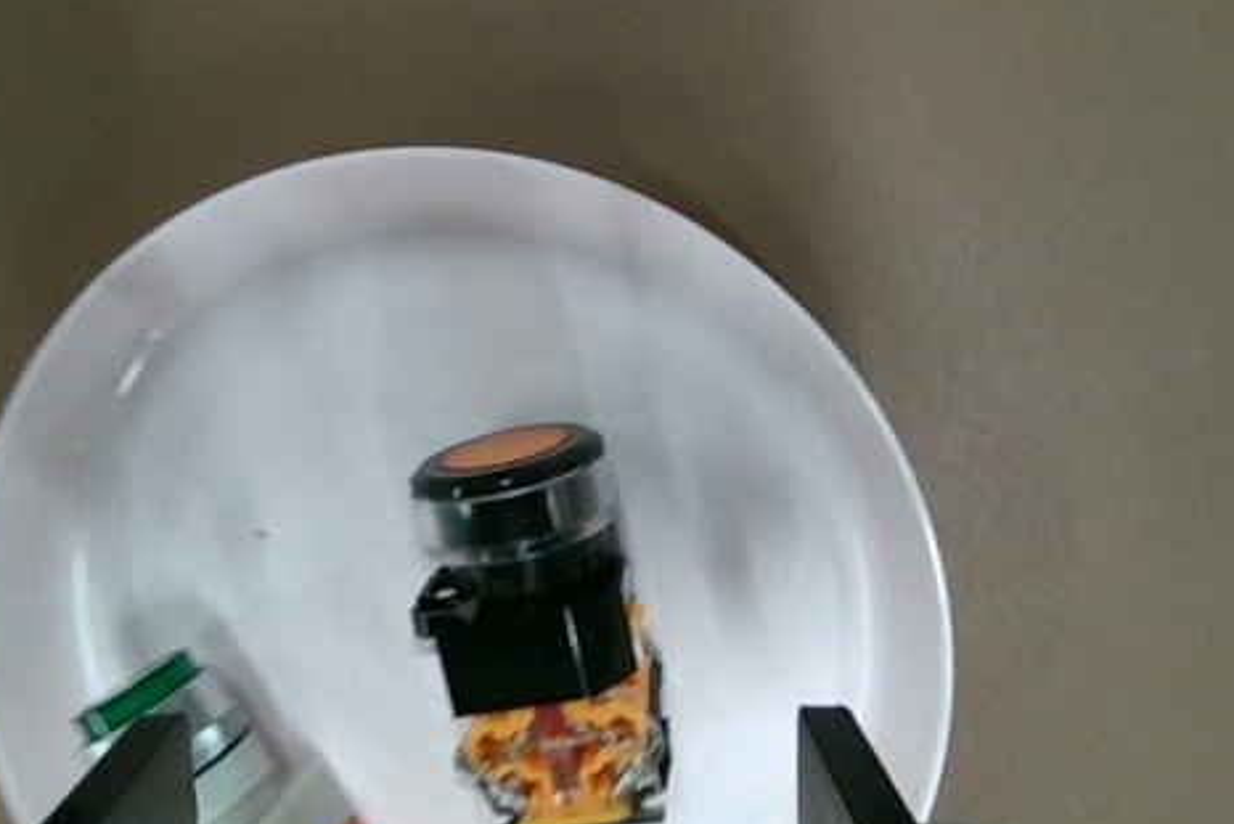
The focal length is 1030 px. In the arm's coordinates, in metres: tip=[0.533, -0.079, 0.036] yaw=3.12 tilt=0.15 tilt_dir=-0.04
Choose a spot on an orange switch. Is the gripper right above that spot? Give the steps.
Orange switch: pixel (522, 616)
Where the gripper would land: (507, 699)
Error right in the image ≈ 0.003 m
Error up in the image ≈ 0.015 m
Image right, in the arm's axes = (cos(yaw), sin(yaw)) = (cos(3.12), sin(3.12)) = (-1.000, 0.022)
Image up, in the arm's axes = (-sin(yaw), cos(yaw)) = (-0.022, -1.000)
Move = error right · image right + error up · image up = 0.003 · (-1.000, 0.022) + 0.015 · (-0.022, -1.000) = (-0.003, -0.015) m
Goal = tip + move = (0.533, -0.079) + (-0.003, -0.015) = (0.530, -0.094) m
Length of the move = √((-0.003)² + (-0.015)²) = 0.015 m
Lined up (within 0.02 m)? 0.015 < 0.02, so yes
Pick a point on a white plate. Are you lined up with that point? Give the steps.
White plate: pixel (769, 380)
Where the gripper would land: (507, 699)
Error right in the image ≈ 0.044 m
Error up in the image ≈ 0.052 m
Image right, in the arm's axes = (cos(yaw), sin(yaw)) = (cos(3.12), sin(3.12)) = (-1.000, 0.022)
Image up, in the arm's axes = (-sin(yaw), cos(yaw)) = (-0.022, -1.000)
Move = error right · image right + error up · image up = 0.044 · (-1.000, 0.022) + 0.052 · (-0.022, -1.000) = (-0.045, -0.051) m
Goal = tip + move = (0.533, -0.079) + (-0.045, -0.051) = (0.488, -0.130) m
Length of the move = √((-0.045)² + (-0.051)²) = 0.068 m
Lined up (within 0.02 m)? 0.068 ≥ 0.02, so no
